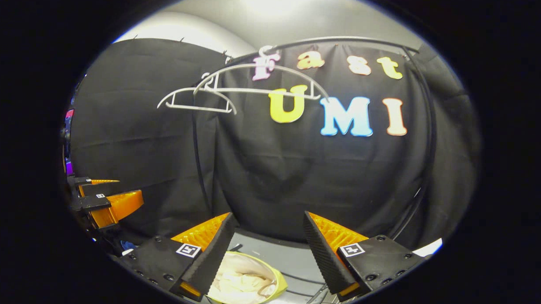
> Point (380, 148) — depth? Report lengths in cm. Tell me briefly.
In this image, the depth of point (380, 148) is roughly 69.4 cm.
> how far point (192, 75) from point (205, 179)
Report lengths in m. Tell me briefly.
Point (205, 179) lies at a distance from point (192, 75) of about 1.015 m.
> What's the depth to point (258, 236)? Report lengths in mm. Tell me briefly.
Point (258, 236) is at a depth of 1001 mm.
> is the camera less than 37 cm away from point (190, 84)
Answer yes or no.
No
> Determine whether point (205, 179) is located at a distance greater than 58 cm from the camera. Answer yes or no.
Yes
